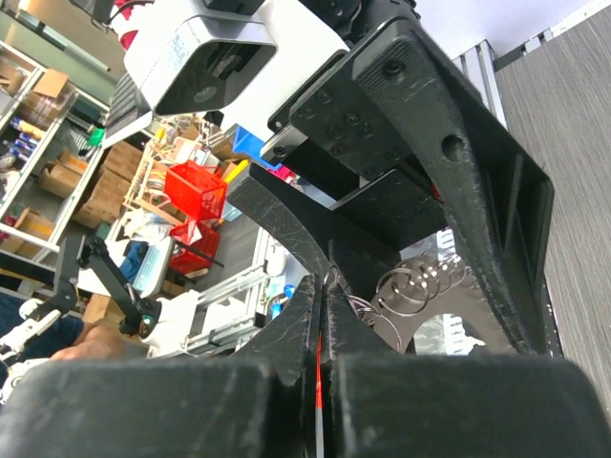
> Can you tell how far point [228, 321] is from the camera? Use inches.
35.2
> Which of point [268, 150] and point [229, 268] is at the front, depth-wise?
point [268, 150]
> Camera distance of point [263, 88]? Use inches.
6.5
> please estimate depth for point [296, 305]
Use inches.
4.2
> Can you tell if point [82, 191] is closer to the camera than point [9, 21]? Write 1 for yes and 0 for no.
1
> Tell me how far it is between point [9, 21] and point [229, 268]. Use inches.
145.8
